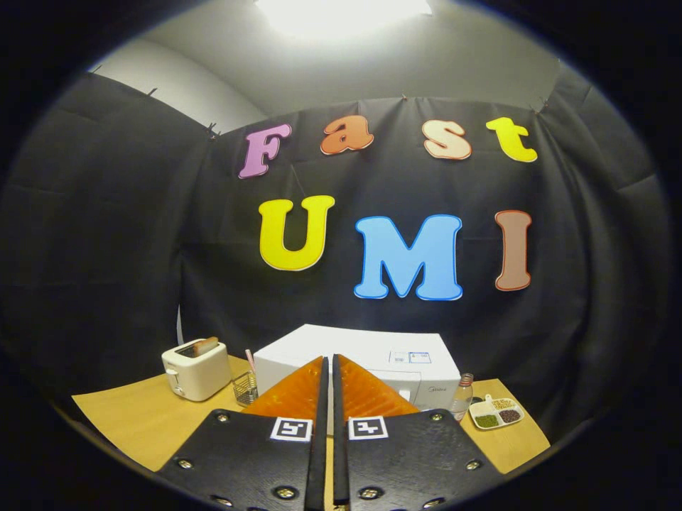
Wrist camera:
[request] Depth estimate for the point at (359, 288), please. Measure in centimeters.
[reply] I'd say 71.8 cm.
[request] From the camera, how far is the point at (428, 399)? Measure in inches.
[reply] It's 11.8 in away.
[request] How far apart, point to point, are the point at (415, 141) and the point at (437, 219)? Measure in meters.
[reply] 0.359 m or so.
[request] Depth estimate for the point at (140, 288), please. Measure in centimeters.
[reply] The depth is 68.3 cm.
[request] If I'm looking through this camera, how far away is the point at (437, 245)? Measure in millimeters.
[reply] Depth: 661 mm.
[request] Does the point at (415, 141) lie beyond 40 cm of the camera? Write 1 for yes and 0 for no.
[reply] 1
